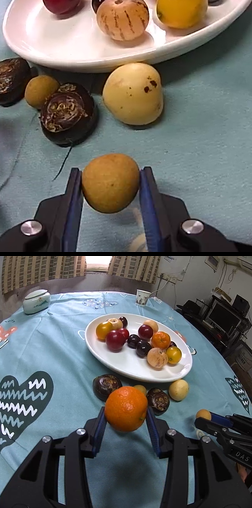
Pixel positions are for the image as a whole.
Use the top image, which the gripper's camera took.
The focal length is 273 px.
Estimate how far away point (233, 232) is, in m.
0.119
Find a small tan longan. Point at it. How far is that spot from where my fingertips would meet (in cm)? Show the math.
Where the fingertips would meet: pixel (114, 182), depth ≈ 12.9 cm
Small tan longan: pixel (111, 182), depth ≈ 10.8 cm
Ahead = object depth − fingertip depth = 10.8 − 12.9 = -2.1 cm
Right of the fingertips ≈ -0.2 cm
Down from the fingertips ≈ -0.6 cm
Straight-line distance = √(ahead² + right² + down²) = √((-2.1)² + (-0.2)² + (-0.6)²) = 2.2 cm
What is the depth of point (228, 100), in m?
0.167
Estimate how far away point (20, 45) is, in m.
0.228
